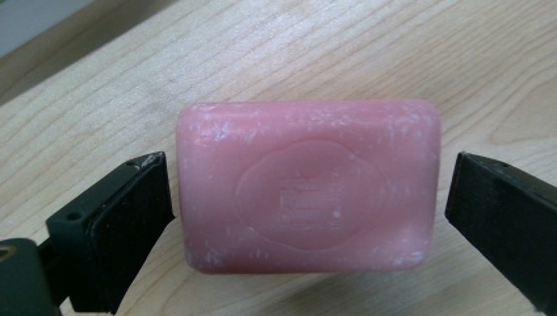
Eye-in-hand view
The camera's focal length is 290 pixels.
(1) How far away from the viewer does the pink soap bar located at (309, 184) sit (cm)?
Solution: ~7.2 cm
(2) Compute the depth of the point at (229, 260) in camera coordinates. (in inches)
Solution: ~3.0 in
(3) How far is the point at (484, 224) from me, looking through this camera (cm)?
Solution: ~7.4 cm
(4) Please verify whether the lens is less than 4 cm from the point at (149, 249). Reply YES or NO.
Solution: NO
